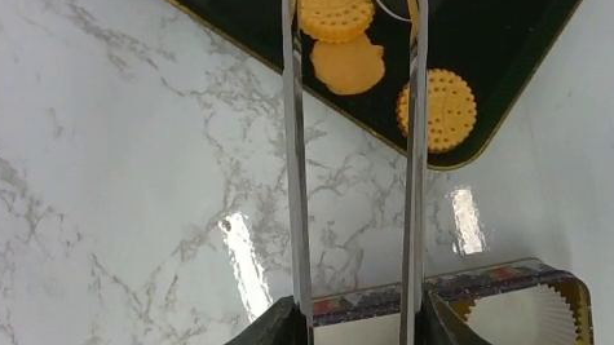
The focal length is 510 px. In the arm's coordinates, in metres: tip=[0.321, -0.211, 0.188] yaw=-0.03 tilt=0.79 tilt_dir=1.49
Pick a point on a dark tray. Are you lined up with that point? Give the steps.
Dark tray: at (500, 18)
Spot straight below the gripper: (346, 248)
Error right in the picture ≈ 0.094 m
Error up in the picture ≈ 0.140 m
Picture right, in the arm's axes = (cos(yaw), sin(yaw)) = (cos(-0.03), sin(-0.03)) = (1.000, -0.030)
Picture up, in the arm's axes = (-sin(yaw), cos(yaw)) = (0.030, 1.000)
Move = error right · picture right + error up · picture up = 0.094 · (1.000, -0.030) + 0.140 · (0.030, 1.000) = (0.098, 0.137) m
Target = tip + move = (0.321, -0.211) + (0.098, 0.137) = (0.419, -0.074) m
Length of the move = √(0.098² + 0.137²) = 0.168 m
Lined up (within 0.02 m)? 0.168 ≥ 0.02, so no
